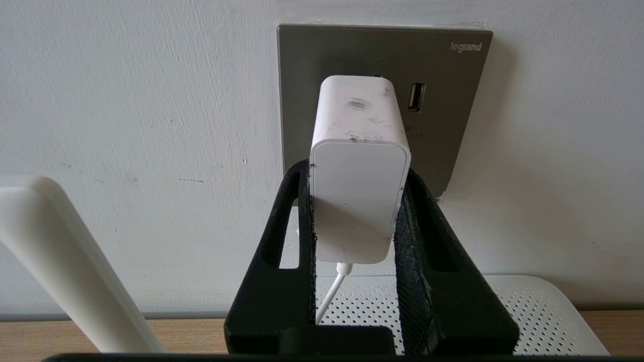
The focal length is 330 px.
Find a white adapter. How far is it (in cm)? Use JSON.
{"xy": [358, 190], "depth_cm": 10.6}
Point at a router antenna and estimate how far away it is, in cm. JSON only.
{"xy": [65, 266], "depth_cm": 6.6}
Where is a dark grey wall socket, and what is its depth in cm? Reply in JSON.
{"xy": [452, 100], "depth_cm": 14.9}
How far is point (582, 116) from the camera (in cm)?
16.2
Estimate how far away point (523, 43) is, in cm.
14.2
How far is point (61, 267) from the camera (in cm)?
6.6
